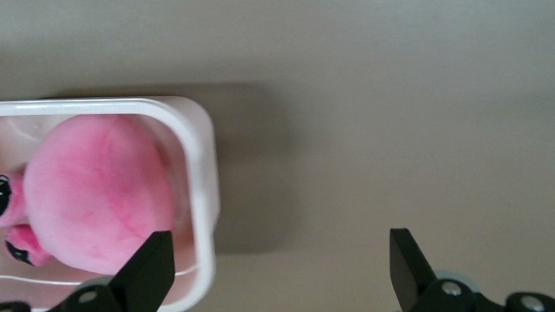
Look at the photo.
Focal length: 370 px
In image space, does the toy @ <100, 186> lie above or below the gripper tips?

above

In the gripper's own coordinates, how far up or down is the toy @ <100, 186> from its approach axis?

4.8 centimetres down

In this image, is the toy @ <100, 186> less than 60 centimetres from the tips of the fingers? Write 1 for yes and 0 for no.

1

